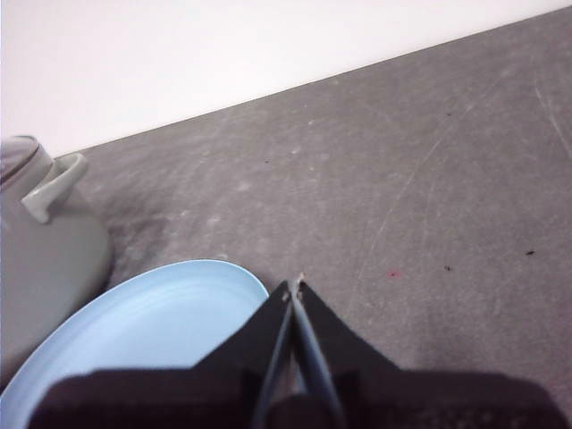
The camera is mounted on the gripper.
> gap between jaw tips and the plate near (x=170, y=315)?
around 22.2 cm
> my fingertips and the lid near (x=19, y=147), less than 40 cm apart?
yes
